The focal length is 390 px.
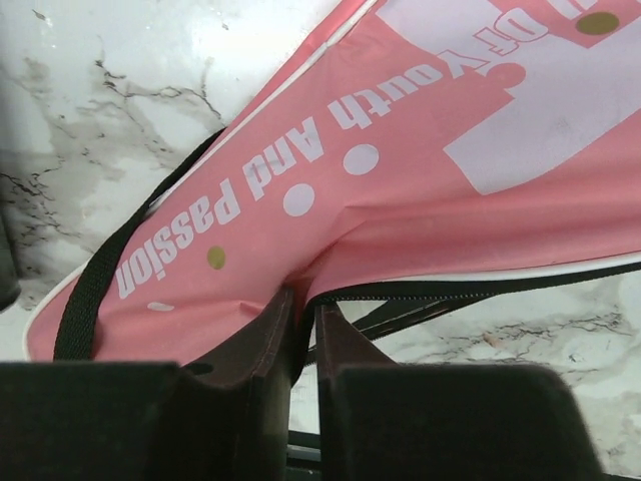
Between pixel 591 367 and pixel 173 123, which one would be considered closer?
pixel 173 123

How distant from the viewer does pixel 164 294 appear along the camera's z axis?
17.1cm

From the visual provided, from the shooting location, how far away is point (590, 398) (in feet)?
0.778

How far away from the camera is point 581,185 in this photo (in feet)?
0.425

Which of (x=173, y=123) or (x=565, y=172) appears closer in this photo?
(x=565, y=172)

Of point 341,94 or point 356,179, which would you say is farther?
point 341,94

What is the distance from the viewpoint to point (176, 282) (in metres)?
0.168

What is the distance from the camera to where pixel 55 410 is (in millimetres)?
31

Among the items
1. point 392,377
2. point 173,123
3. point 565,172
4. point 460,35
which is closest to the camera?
point 392,377

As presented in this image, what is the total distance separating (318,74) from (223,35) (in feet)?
0.169

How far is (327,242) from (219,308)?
5.7 cm

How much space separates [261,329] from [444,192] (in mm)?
77

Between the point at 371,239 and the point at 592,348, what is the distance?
0.174 meters

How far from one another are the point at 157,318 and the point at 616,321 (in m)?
0.242

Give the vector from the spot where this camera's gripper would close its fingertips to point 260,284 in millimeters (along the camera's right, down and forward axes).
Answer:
(-18, -4, 2)

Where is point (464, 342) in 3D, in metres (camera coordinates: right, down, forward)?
(0.083, 0.057, 0.230)

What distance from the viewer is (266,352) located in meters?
0.086

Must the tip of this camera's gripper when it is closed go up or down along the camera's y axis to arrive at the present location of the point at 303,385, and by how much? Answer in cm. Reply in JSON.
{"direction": "down", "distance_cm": 7.1}

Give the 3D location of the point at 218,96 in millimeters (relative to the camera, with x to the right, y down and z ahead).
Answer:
(-51, -73, 192)

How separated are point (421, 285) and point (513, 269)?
0.100 ft

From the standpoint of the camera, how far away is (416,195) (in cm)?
13.5

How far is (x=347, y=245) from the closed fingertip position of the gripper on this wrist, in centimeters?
2.5

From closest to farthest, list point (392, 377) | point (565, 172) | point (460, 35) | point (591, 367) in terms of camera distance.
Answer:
point (392, 377)
point (565, 172)
point (460, 35)
point (591, 367)

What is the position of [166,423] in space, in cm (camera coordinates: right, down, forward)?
(-1.6, 1.8, 3.9)

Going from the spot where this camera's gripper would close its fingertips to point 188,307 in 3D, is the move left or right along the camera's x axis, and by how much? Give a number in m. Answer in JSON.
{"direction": "left", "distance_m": 0.052}

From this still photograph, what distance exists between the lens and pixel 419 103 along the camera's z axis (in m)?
0.146

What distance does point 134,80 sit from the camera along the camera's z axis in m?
0.193
